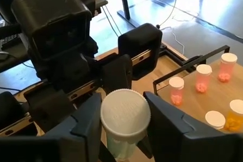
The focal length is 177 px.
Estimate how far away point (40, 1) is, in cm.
12.9
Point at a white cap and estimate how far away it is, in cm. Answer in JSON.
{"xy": [125, 112], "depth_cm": 9.0}
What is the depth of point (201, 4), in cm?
249.6
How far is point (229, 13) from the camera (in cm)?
217.5
